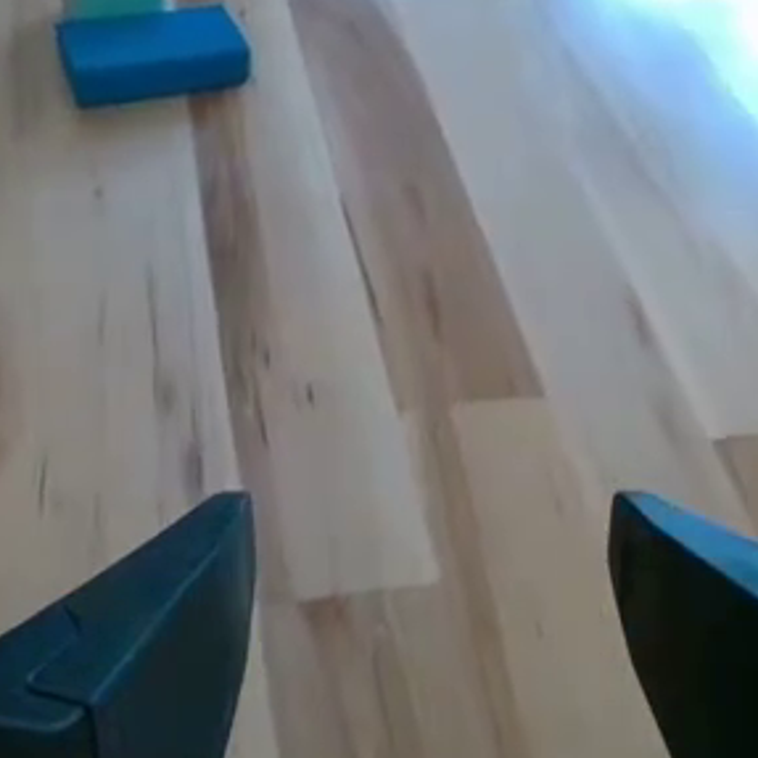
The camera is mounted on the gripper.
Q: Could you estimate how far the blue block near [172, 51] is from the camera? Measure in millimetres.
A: Maybe 286 millimetres.
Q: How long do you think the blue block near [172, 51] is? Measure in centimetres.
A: I'd put the blue block near [172, 51] at 6.1 centimetres.
